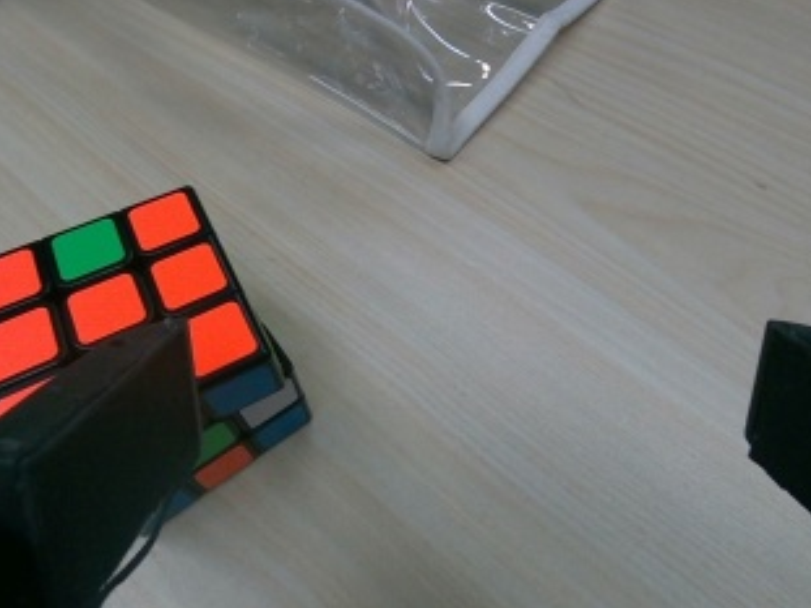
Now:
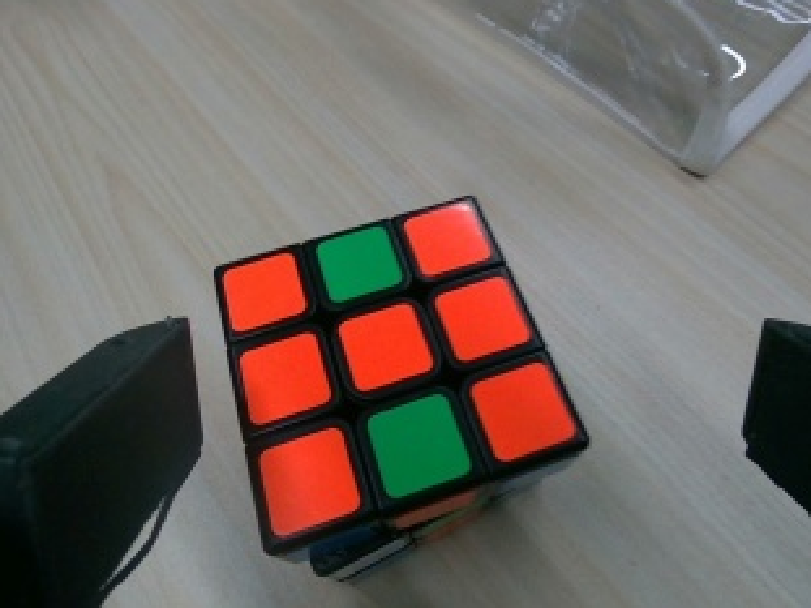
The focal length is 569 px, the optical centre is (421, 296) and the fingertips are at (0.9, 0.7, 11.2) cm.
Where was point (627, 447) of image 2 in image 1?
[382, 383]
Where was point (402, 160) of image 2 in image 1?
[189, 178]
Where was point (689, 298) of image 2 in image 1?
[435, 258]
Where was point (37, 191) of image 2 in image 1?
out of view
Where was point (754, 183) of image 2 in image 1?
[489, 161]
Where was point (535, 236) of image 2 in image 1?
[306, 226]
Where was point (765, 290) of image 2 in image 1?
[495, 243]
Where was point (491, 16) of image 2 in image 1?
[260, 46]
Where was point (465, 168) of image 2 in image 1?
[245, 178]
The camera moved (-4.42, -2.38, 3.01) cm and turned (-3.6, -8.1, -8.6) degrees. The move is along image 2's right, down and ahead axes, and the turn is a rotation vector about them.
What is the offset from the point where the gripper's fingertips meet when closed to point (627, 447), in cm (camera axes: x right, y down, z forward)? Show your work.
Match in image 1: (382, 383)
Lens distortion: small
Without the rotation = (382, 383) rotated by (3.6, 8.1, 8.6) degrees = (452, 346)
Parallax in x = 452 − 627 = -175 px
Pixels from centre = 452 − 421 = 31 px
Depth = (focal length × move right − pixels from centre × move ahead) / parallax = (569 × (-4.42) − 31 × 3.01) / (-175) = (-2514.98 − 93.31) / (-175) = -2608.29 / (-175) = 14.9 cm
Right of the camera = (x − centre x) × depth / focal length = (627 − 421) × 14.9 / 569 = 5.4 cm
Down from the camera = (y − centre y) × depth / focal length = (447 − 296) × 14.9 / 569 = 4.0 cm
Offset = (right, down, depth) − fingertips = (5.4, 4.0, 14.9) − (0.9, 0.7, 11.2) = (4.5, 3.3, 3.7) cm
Between the fingers? no
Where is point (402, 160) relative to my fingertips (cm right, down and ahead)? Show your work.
Match in image 1: (189, 178)
Lens distortion: small
Without the rotation = (189, 178) rotated by (3.6, 8.1, 8.6) degrees = (297, 119)
Parallax in x = 297 − 402 = -105 px
Pixels from centre = 297 − 421 = -124 px
Depth = (focal length × move right − pixels from centre × move ahead) / parallax = (569 × (-4.42) − (-124) × 3.01) / (-105) = (-2514.98 − (-373.24)) / (-105) = -2141.74 / (-105) = 20.4 cm
Right of the camera = (x − centre x) × depth / focal length = (402 − 421) × 20.4 / 569 = -0.7 cm
Down from the camera = (y − centre y) × depth / focal length = (160 − 296) × 20.4 / 569 = -4.9 cm
Offset = (right, down, depth) − fingertips = (-0.7, -4.9, 20.4) − (0.9, 0.7, 11.2) = (-1.6, -5.6, 9.2) cm
Between the fingers? no
